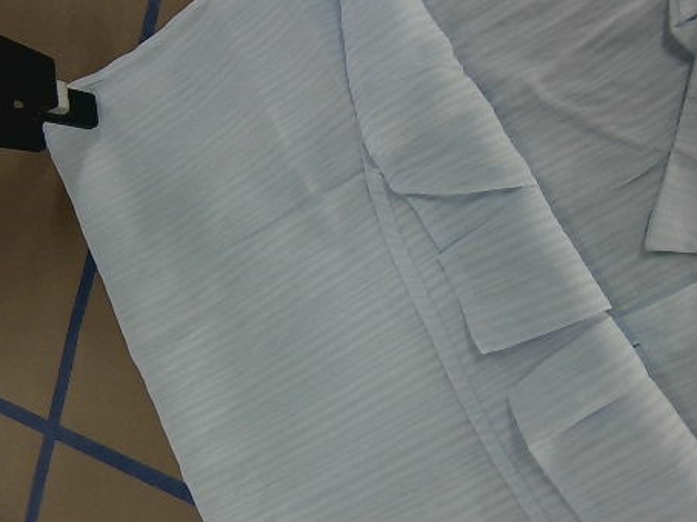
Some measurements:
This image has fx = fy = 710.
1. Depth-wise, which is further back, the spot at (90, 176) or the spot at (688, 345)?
I'd go with the spot at (90, 176).
